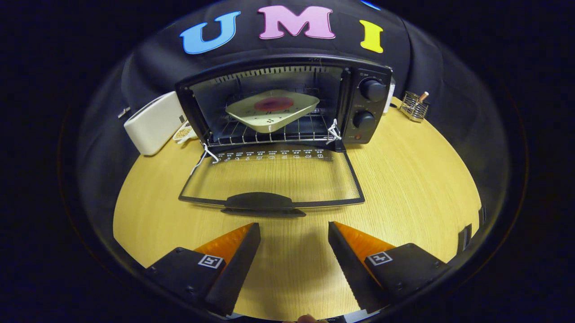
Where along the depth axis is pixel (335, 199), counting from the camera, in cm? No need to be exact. ~21 centimeters
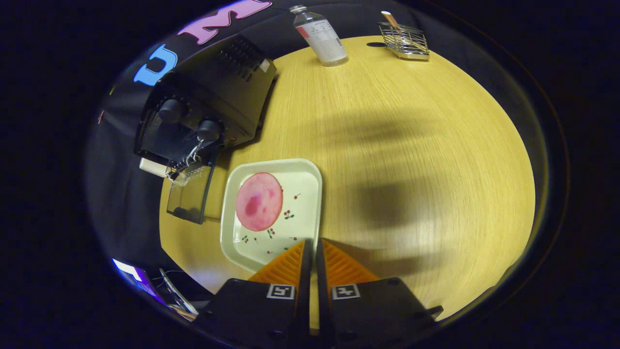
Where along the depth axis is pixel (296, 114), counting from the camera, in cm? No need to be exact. ~22 centimeters
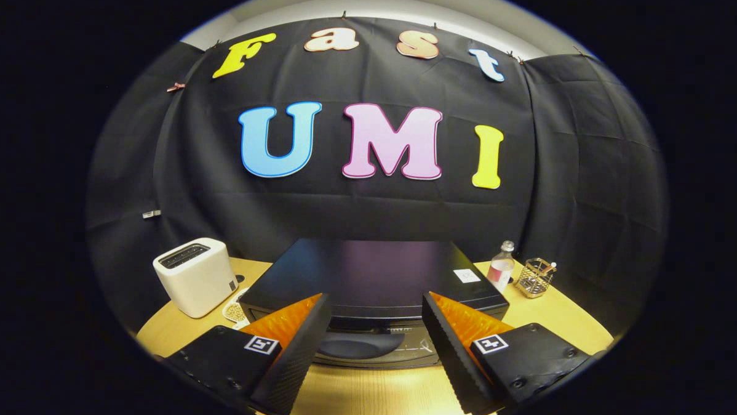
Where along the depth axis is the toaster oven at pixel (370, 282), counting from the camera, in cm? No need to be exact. ~23 centimeters
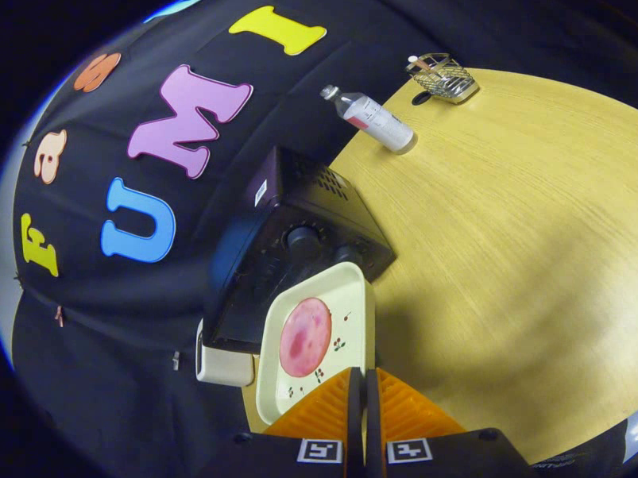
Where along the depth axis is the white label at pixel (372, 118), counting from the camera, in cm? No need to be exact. ~38 centimeters
